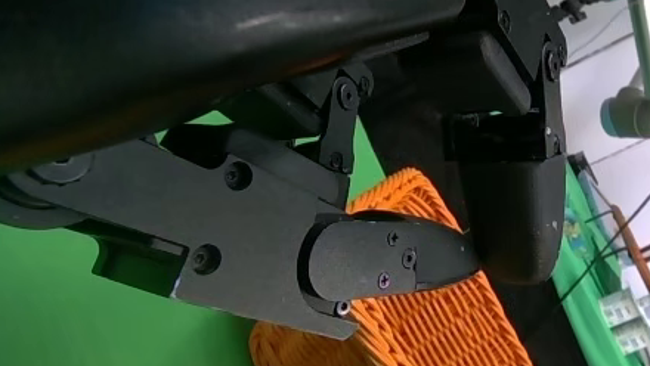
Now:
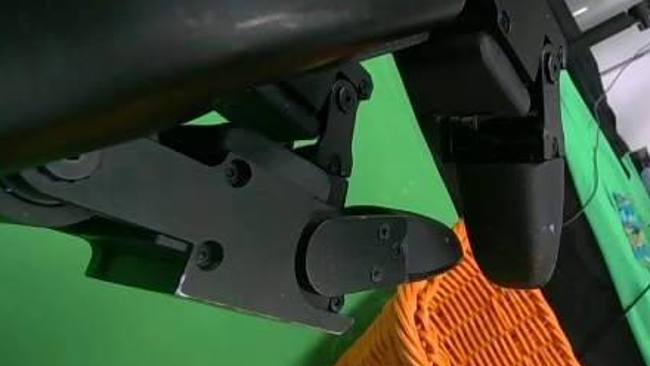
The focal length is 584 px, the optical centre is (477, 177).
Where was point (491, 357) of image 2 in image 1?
[424, 320]
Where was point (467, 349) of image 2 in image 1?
[401, 310]
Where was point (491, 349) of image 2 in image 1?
[424, 311]
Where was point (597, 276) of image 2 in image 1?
hidden
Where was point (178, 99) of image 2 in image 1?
on the gripper
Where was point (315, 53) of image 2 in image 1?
on the gripper
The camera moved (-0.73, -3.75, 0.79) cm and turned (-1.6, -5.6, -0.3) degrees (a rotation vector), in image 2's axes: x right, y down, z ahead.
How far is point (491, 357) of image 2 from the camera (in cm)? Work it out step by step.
Same point in image 1: (424, 320)
Lens distortion: small
With the camera's turn undone = (424, 320) rotated by (1.6, 5.6, 0.3) degrees = (481, 302)
Disparity in y = 302 − 357 = -55 px
Pixels from centre = 302 − 177 = 125 px
Depth = (focal length × move down − pixels from centre × move ahead) ÷ disparity = (584 × (-3.75) − 125 × 0.79) ÷ (-55) = (-2190 − 98.75) ÷ (-55) = -2288.75 ÷ (-55) = 41.6 cm
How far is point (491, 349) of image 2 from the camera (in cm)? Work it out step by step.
Same point in image 1: (424, 311)
Lens distortion: small
With the camera's turn undone = (424, 311) rotated by (1.6, 5.6, 0.3) degrees = (481, 293)
Disparity in y = 293 − 349 = -56 px
Pixels from centre = 293 − 177 = 116 px
Depth = (focal length × move down − pixels from centre × move ahead) ÷ disparity = (584 × (-3.75) − 116 × 0.79) ÷ (-56) = (-2190 − 91.64) ÷ (-56) = -2281.64 ÷ (-56) = 40.7 cm
